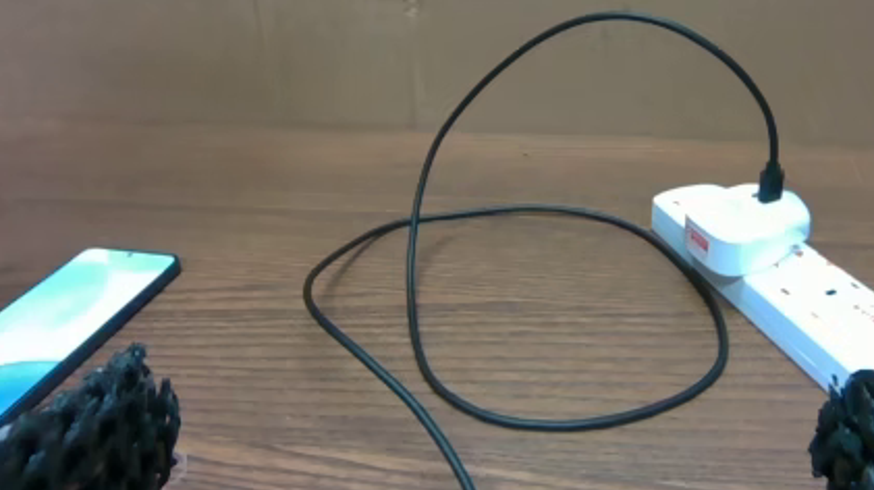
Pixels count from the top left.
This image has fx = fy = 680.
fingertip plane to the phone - 20.9 cm
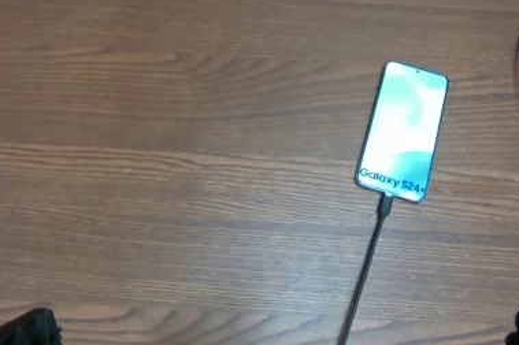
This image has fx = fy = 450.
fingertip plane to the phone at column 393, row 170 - 35.8 cm
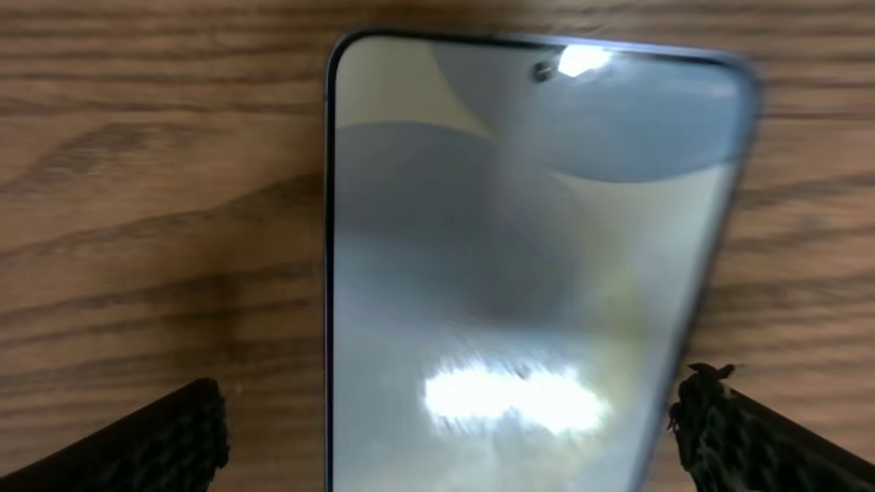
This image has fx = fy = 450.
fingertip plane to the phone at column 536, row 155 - 1.2 cm
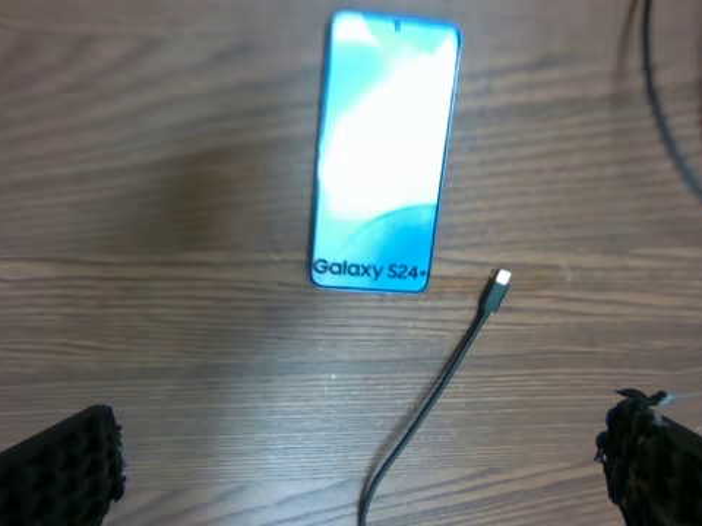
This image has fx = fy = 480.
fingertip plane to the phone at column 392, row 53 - 21.9 cm
